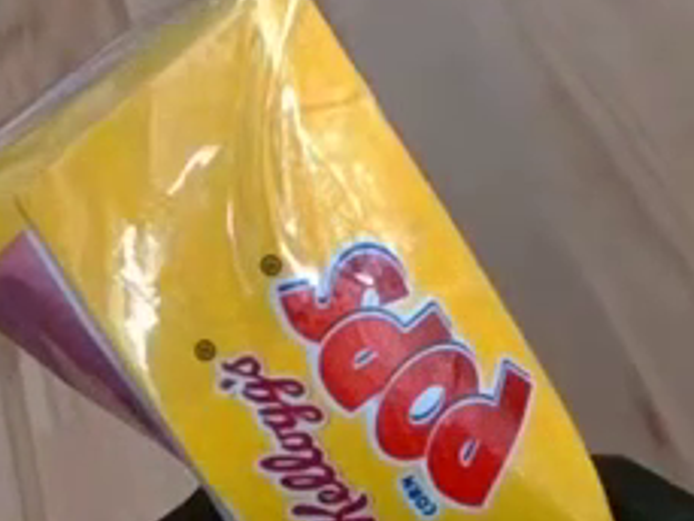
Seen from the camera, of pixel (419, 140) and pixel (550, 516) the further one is pixel (419, 140).
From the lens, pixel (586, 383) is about 13 inches away.
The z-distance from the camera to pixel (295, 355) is 3 inches.
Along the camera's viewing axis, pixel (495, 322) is 3 inches out.
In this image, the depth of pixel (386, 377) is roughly 3 inches.
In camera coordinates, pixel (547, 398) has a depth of 3 inches.
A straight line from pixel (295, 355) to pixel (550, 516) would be 1 inch long.
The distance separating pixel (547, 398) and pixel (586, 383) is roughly 10 inches.
